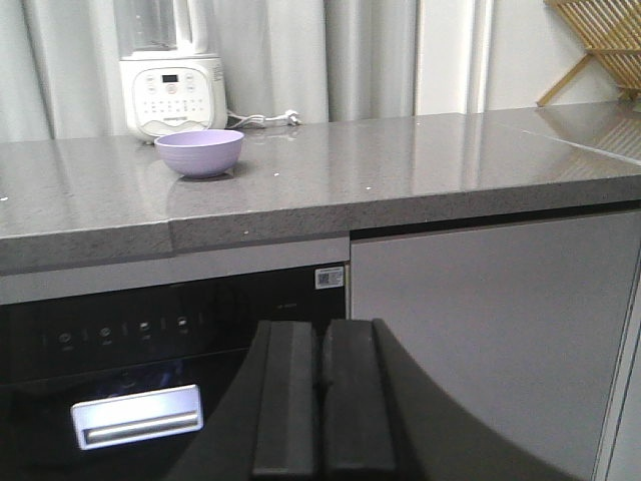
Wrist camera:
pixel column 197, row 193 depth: 69cm
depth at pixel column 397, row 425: 8cm
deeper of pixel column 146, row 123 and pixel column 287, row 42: pixel column 287, row 42
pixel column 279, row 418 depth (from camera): 8cm
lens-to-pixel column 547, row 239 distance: 72cm
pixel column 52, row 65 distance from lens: 108cm
